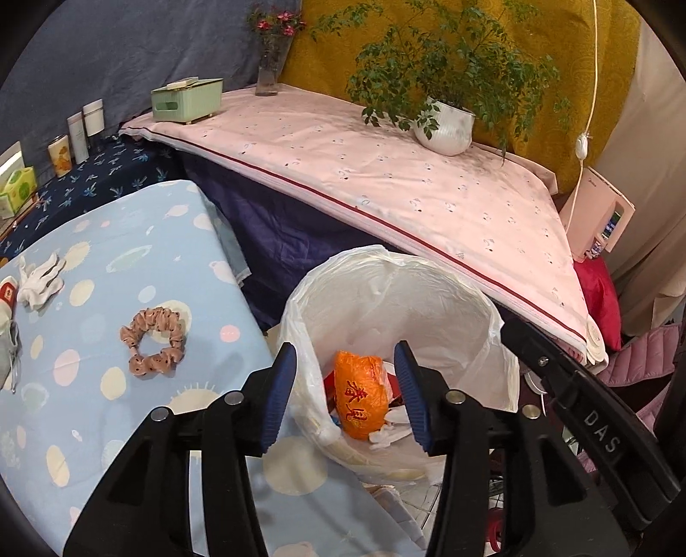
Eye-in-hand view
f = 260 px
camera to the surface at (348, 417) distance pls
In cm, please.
Close to 33.8 cm.

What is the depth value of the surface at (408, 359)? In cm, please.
It's about 10.3 cm away.

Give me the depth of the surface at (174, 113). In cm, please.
Its depth is about 48.4 cm.

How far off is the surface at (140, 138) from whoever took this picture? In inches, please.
Depth: 22.8 in.

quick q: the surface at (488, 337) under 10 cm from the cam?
No.

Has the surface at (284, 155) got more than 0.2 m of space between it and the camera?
Yes.

